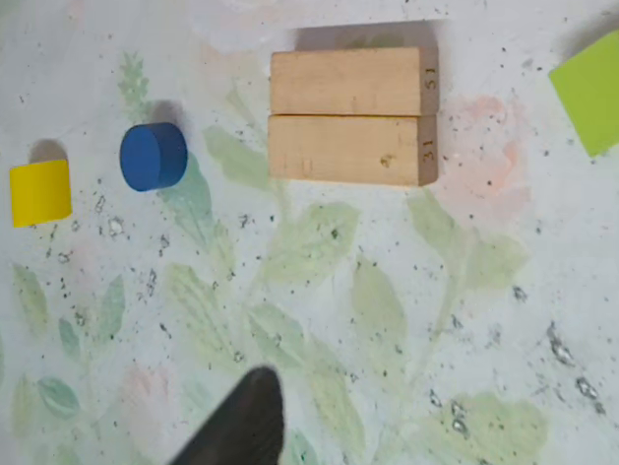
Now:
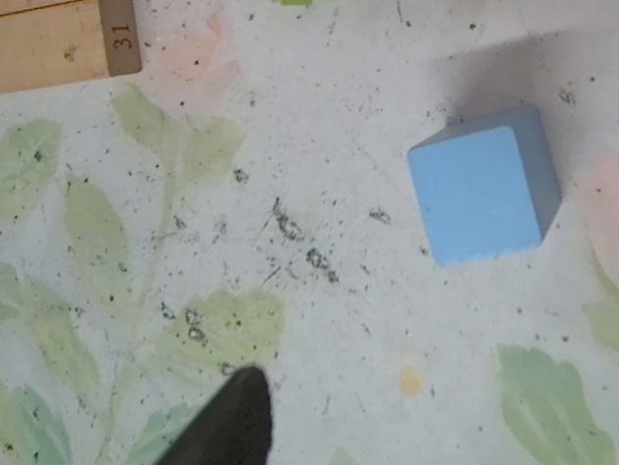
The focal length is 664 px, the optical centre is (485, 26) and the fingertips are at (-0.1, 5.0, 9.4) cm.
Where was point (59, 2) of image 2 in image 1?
[382, 114]
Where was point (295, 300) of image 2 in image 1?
[560, 421]
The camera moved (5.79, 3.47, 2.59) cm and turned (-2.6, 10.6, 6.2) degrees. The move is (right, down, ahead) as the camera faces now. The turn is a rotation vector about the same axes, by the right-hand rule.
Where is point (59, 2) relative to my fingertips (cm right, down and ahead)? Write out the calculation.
In image 1: (382, 114)
Lens distortion: small
Without the rotation = (382, 114) rotated by (2.6, -10.6, -6.2) degrees = (261, 105)
Shift in x = 261 - 59 = 202 px
Pixels from centre = 261 - 485 = -224 px
Depth = (focal length * move right - pixels from centre * move ahead) / shift = (664 * 5.79 - (-224) * 2.59) / 202 = (3844.56 - (-580.16)) / 202 = 4424.72 / 202 = 21.9 cm
Right of the camera = (x - centre x) * depth / focal length = (59 - 485) * 21.9 / 664 = -14.1 cm
Down from the camera = (y - centre y) * depth / focal length = (2 - 26) * 21.9 / 664 = -0.8 cm
Offset = (right, down, depth) - fingertips = (-14.1, -0.8, 21.9) - (-0.1, 5.0, 9.4) = (-14.0, -5.8, 12.5) cm
If I closed now, would that point be between the fingertips? no
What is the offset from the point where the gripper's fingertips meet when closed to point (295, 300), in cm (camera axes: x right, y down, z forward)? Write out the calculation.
In image 1: (560, 421)
Lens distortion: small
Without the rotation = (560, 421) rotated by (2.6, -10.6, -6.2) degrees = (476, 374)
Shift in x = 476 - 295 = 181 px
Pixels from centre = 476 - 485 = -9 px
Depth = (focal length * move right - pixels from centre * move ahead) / shift = (664 * 5.79 - (-9) * 2.59) / 181 = (3844.56 - (-23.31)) / 181 = 3867.87 / 181 = 21.4 cm
Right of the camera: about -6.1 cm
Down from the camera: about 8.2 cm
Offset = (right, down, depth) - fingertips = (-6.1, 8.2, 21.4) - (-0.1, 5.0, 9.4) = (-6.0, 3.2, 12.0) cm
If I closed now, would that point be between the fingertips? no
